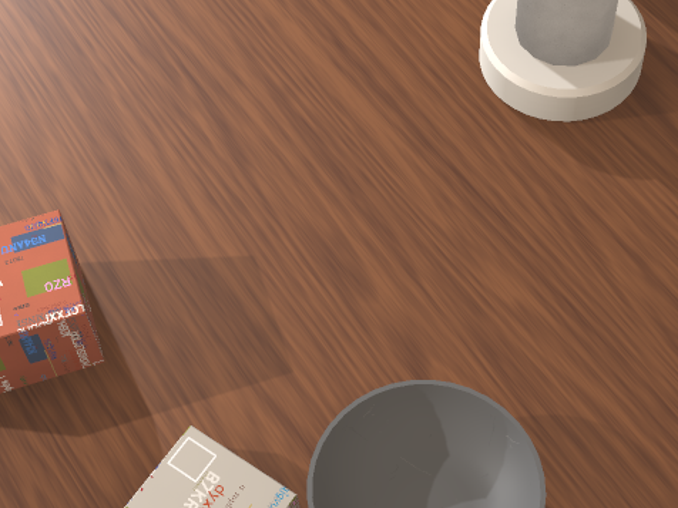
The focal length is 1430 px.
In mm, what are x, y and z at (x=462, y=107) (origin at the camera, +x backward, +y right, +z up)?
(-1003, 87, 103)

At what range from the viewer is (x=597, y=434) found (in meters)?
0.870

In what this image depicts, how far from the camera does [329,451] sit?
0.842 m

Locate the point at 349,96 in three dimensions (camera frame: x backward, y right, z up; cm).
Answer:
(-101.3, 0.8, 11.3)

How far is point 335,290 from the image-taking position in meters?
0.930

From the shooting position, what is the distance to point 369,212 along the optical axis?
961mm

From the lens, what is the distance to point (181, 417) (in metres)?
0.888

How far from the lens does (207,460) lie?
841 mm

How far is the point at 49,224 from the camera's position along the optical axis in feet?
2.914

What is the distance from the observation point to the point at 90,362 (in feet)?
2.964

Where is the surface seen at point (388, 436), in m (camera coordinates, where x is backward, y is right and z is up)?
(-0.863, 0.029, -0.109)

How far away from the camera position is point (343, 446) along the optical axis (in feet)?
2.791
